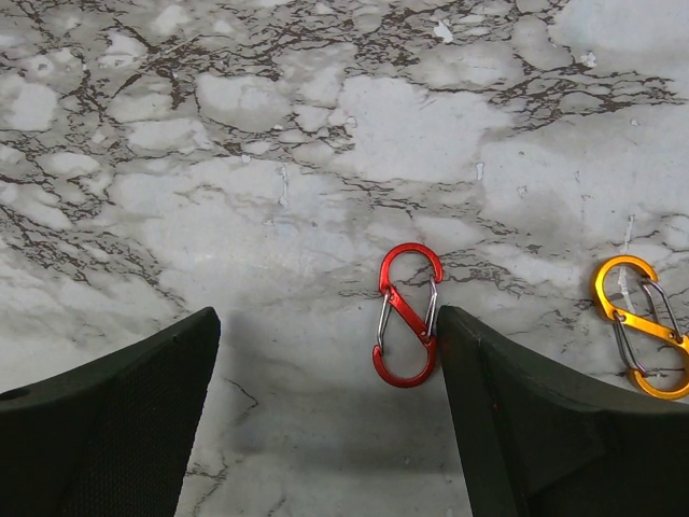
1. How far is the marble table at pixel (323, 140) from me, looking through this camera?
The depth is 0.163 m.
2. Depth of point (477, 250) from the viewer?
0.154 m or so.
3. How far does point (562, 206) lie from the point of view of this shot?
Its depth is about 0.153 m.
4. Is point (534, 295) at less than 0.1 m from the camera? Write 1 for yes and 0 for no.
0
